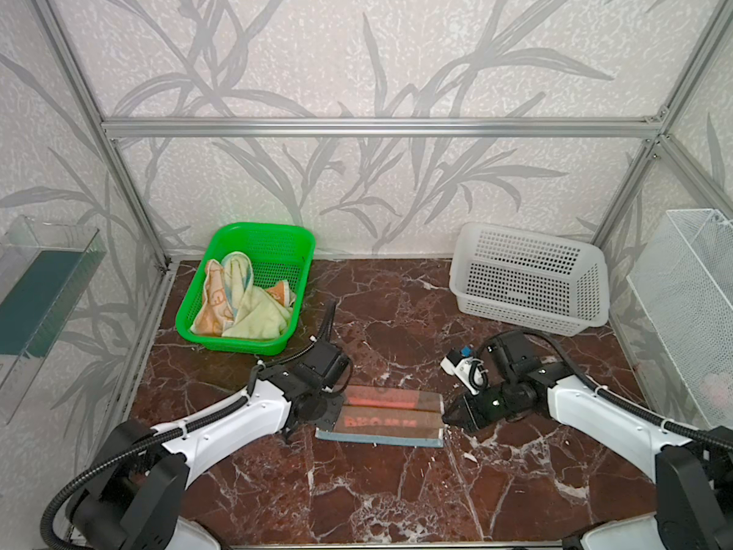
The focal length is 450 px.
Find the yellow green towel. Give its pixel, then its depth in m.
(257, 313), 1.038 m
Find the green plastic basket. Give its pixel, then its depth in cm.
(245, 294), 106.6 cm
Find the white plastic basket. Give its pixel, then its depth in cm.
(557, 285), 117.5 cm
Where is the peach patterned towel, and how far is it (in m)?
(215, 314), 1.034 m
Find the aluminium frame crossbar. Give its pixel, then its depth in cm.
(352, 126), 96.7 cm
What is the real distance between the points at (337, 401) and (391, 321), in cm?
35.3
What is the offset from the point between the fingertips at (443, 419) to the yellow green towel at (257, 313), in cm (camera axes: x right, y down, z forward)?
-39.7, -19.7, 17.4
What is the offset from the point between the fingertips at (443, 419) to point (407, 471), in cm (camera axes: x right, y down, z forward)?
-6.9, 10.4, 1.2
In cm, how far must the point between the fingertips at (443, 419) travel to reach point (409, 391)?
13.0
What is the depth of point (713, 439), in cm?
45.0
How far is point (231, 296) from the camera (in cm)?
106.4
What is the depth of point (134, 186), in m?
1.077
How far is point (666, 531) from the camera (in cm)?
47.0
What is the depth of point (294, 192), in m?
1.123
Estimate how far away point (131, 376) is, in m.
1.034
